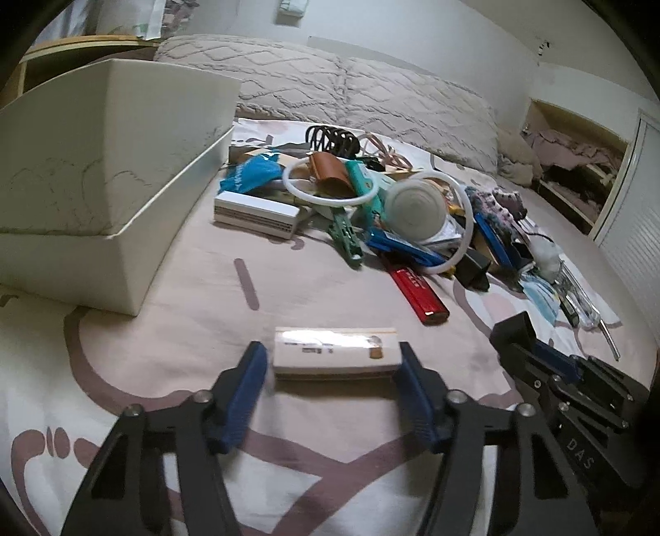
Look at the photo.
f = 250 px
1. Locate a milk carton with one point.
I don't see any milk carton in this image.
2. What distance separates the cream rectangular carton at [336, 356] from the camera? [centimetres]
Roughly 9.7 cm.
